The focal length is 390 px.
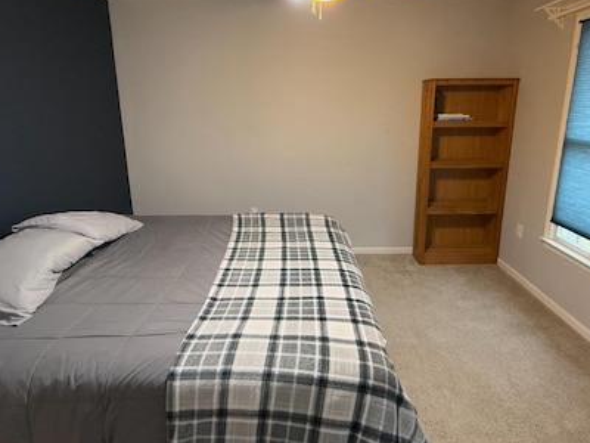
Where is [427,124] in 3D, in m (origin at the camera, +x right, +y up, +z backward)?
(1.15, 0.84, -3.25)

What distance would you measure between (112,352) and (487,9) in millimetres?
3704

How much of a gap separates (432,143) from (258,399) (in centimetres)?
282

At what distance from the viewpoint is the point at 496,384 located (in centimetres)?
208

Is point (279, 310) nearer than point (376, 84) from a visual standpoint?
Yes

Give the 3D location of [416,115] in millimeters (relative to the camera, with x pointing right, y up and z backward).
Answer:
(1126, 980, -3461)

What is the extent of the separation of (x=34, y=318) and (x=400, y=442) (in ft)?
4.66

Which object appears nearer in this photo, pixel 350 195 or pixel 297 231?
pixel 297 231

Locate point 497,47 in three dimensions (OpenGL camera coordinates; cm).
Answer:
(180, 154, -327)

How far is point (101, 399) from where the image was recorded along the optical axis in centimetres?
128

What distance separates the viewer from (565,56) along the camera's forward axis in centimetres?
251

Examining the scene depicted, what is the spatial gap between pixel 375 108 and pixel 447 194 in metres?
1.05

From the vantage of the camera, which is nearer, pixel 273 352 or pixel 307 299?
pixel 273 352

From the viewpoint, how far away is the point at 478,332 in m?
2.52

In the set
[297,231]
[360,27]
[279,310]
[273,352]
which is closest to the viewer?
[273,352]

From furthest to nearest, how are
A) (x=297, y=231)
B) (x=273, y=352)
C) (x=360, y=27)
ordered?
(x=360, y=27) → (x=297, y=231) → (x=273, y=352)

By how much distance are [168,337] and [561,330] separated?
2471 mm

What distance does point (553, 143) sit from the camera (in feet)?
8.77

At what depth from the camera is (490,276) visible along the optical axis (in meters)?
3.29

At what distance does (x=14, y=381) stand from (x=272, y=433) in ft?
2.73

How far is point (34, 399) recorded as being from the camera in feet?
4.21

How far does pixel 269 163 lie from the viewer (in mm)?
3632

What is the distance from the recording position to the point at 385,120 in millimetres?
3481
